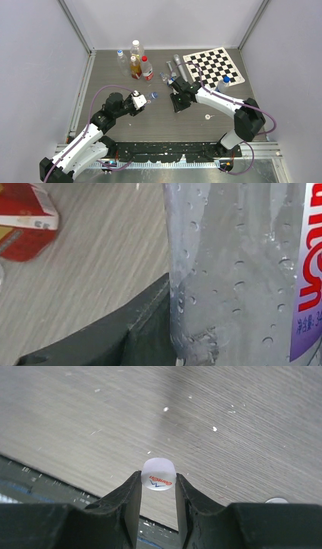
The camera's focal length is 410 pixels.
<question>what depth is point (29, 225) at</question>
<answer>38.9 centimeters.</answer>
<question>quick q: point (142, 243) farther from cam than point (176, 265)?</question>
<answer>Yes</answer>
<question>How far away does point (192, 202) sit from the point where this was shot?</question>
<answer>The camera is 9.3 centimeters from point (192, 202).</answer>
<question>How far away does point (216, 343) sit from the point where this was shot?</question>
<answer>10.4 centimeters from the camera.</answer>
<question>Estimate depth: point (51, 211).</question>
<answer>I'd say 41.0 centimeters.</answer>
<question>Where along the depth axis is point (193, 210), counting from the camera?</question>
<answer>I'd estimate 9.4 centimeters.</answer>
